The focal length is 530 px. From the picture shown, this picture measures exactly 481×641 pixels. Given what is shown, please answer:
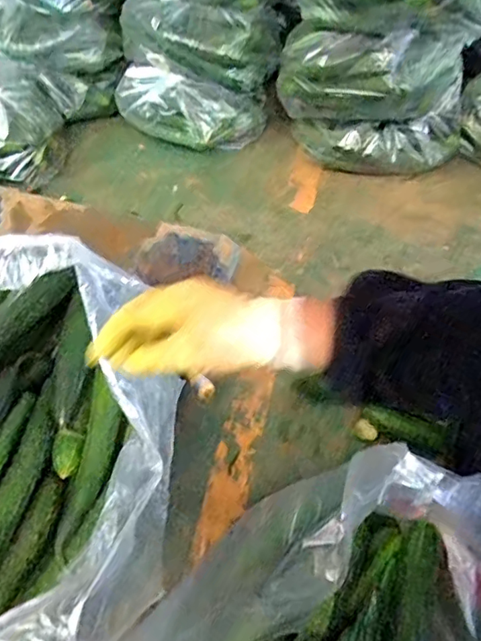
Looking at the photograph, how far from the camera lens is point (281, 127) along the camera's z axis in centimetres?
125.0

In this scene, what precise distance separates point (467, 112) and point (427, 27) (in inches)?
8.81

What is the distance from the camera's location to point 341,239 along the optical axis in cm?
100.0

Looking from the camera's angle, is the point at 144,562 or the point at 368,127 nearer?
the point at 144,562

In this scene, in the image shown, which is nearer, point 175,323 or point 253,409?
point 175,323

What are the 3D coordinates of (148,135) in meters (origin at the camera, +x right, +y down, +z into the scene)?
(-0.225, -0.452, 1.301)

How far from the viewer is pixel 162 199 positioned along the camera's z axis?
1.235 m

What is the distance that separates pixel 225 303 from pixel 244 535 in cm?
35.2

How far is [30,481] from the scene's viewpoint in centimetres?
53.1

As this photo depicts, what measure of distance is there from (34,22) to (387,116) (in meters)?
0.814

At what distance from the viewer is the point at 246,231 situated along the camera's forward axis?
1.153 meters

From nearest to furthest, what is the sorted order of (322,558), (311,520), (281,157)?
1. (322,558)
2. (311,520)
3. (281,157)

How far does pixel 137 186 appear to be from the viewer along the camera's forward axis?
1215mm

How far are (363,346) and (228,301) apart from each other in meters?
0.104

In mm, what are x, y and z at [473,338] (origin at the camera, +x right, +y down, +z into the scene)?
(153, 12, 360)

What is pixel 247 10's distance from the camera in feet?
3.899

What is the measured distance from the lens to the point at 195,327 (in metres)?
0.390

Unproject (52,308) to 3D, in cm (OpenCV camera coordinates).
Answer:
(-22.1, -1.4, 61.5)

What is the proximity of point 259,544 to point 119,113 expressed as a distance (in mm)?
1069

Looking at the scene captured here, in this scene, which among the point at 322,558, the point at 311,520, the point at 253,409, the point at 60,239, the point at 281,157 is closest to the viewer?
the point at 322,558

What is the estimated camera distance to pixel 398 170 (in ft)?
3.910

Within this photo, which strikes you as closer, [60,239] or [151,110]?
[60,239]

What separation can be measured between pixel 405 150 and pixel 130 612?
3.454 feet
